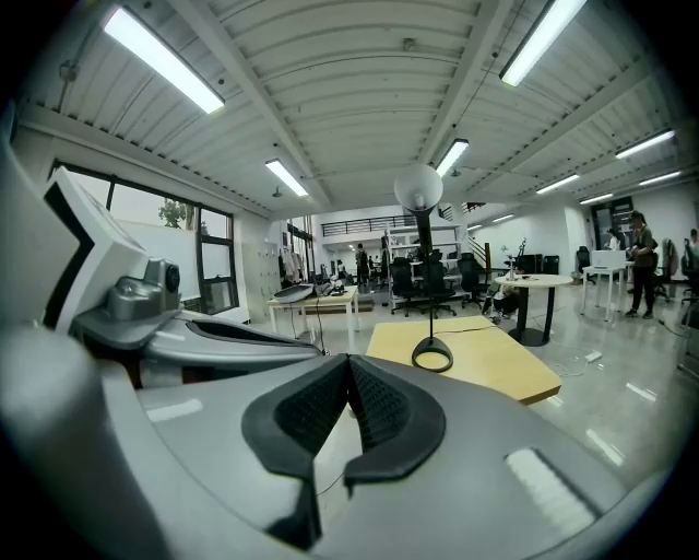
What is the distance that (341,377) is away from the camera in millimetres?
94

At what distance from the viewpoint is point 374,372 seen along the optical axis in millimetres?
83

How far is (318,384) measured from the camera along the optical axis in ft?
0.241

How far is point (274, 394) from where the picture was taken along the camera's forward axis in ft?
0.187

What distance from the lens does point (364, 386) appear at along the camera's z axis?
0.278ft

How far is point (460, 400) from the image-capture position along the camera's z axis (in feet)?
0.166

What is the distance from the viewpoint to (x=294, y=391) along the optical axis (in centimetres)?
6.2

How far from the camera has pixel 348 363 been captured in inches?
3.88
